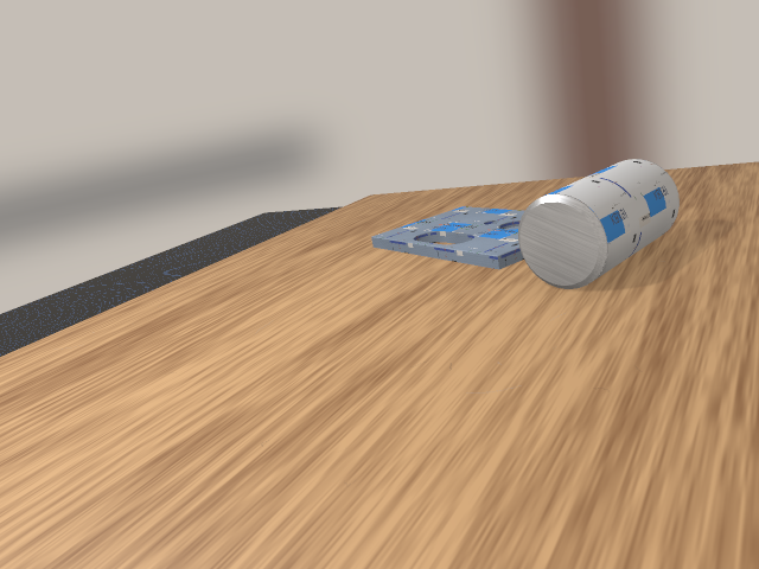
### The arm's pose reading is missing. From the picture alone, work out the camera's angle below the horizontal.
~17 deg

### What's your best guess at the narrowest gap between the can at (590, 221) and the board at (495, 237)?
~2.8 centimetres

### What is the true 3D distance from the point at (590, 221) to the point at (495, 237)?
~15.8 centimetres

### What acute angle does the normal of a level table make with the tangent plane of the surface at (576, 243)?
~0 deg

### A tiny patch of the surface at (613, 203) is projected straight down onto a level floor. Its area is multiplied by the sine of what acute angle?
~38 deg

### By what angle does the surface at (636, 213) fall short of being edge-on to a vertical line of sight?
~14 deg

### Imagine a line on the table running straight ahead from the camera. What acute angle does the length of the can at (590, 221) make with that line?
~49 deg

